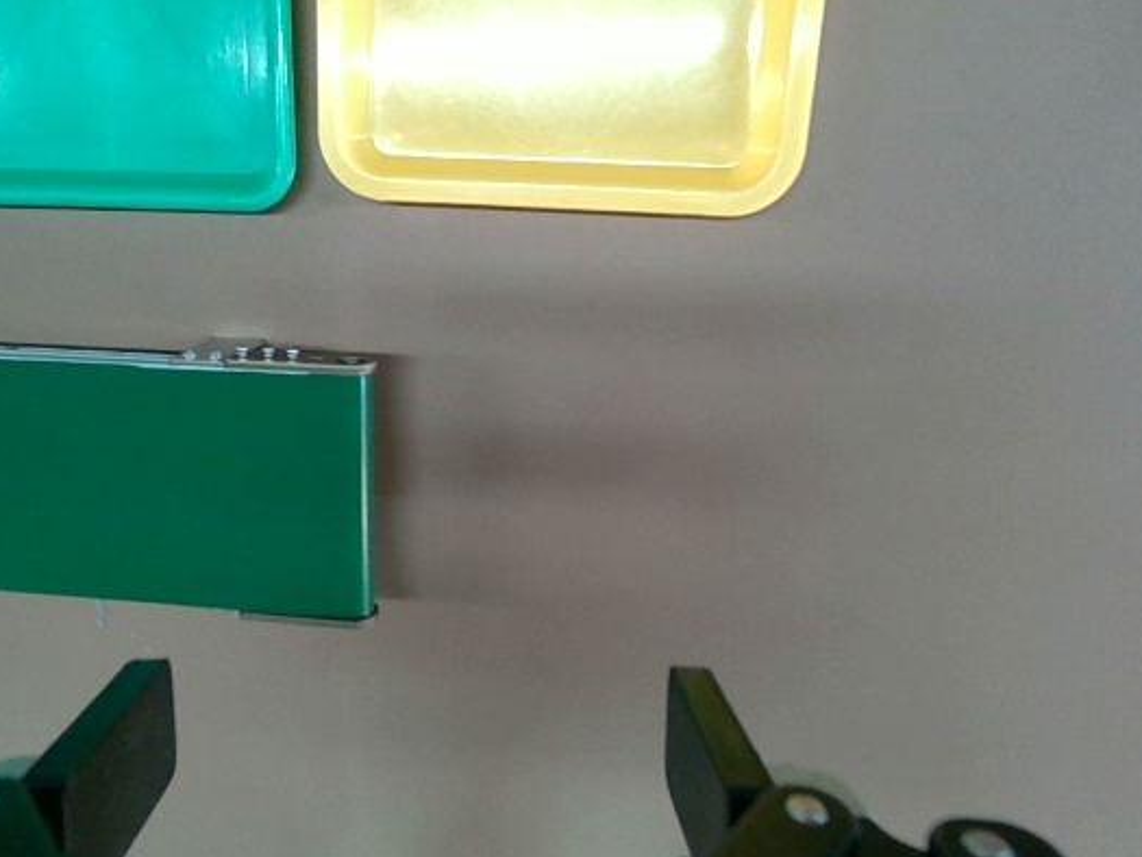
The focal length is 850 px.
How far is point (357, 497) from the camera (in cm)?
48.2
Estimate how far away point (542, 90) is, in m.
0.479
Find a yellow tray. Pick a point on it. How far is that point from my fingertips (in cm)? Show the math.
Where the fingertips would meet: pixel (428, 686), depth ~ 16.4 cm
Yellow tray: pixel (557, 29), depth ~ 47.0 cm
Forward = object depth - fingertip depth = 47.0 - 16.4 = 30.6 cm
Right of the fingertips ~ 5.2 cm
Down from the fingertips ~ -25.6 cm
Total distance = sqrt(forward**2 + right**2 + down**2) = sqrt(30.6**2 + 5.2**2 + (-25.6)**2) = 40.2 cm
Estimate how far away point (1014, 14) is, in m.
0.443
